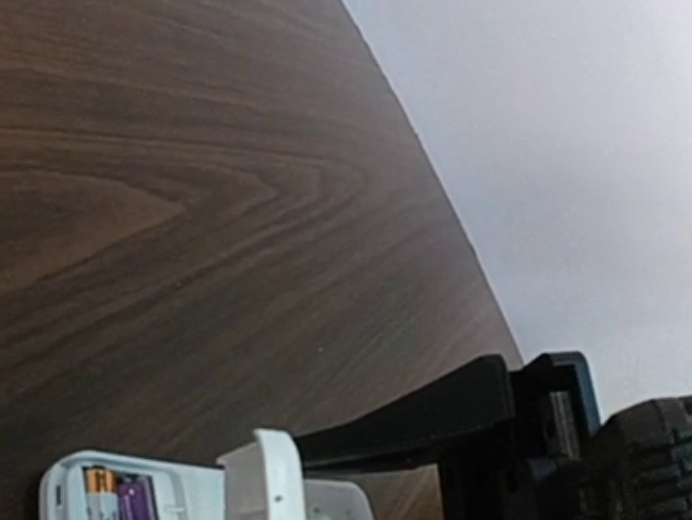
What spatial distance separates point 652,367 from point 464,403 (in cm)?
60.0

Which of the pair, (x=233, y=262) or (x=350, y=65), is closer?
(x=233, y=262)

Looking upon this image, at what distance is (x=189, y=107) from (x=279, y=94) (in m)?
0.109

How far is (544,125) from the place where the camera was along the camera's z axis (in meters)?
0.668

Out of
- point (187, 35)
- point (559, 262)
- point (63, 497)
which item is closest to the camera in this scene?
point (63, 497)

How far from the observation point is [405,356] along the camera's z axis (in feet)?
1.167

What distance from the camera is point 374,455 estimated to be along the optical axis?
162 mm

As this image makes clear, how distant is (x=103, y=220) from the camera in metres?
0.184

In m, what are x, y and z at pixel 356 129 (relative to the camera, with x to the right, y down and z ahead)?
(0.009, -0.102, 0.474)

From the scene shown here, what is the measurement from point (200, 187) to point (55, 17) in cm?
9.0

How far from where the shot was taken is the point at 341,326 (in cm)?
29.9

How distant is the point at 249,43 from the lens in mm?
362

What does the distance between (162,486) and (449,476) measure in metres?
0.107

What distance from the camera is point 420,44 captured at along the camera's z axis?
70.2cm

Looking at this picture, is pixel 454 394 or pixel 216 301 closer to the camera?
pixel 454 394

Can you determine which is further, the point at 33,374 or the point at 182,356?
the point at 182,356

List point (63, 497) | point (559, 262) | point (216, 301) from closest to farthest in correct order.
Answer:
point (63, 497)
point (216, 301)
point (559, 262)

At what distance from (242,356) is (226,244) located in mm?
48

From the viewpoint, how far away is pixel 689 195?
62.3 cm

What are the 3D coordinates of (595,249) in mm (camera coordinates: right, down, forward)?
(285, -12, 666)

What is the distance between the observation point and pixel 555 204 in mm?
674

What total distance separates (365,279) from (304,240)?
0.196 ft

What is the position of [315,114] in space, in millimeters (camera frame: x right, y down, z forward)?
(-20, -98, 407)
